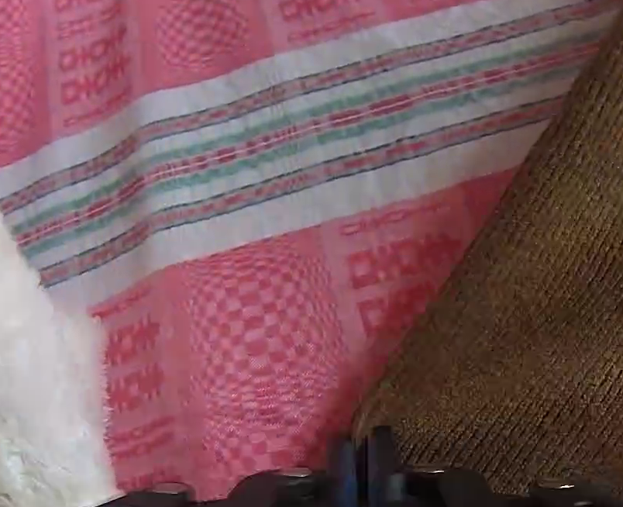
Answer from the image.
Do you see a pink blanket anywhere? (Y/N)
Y.
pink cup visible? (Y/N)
N.
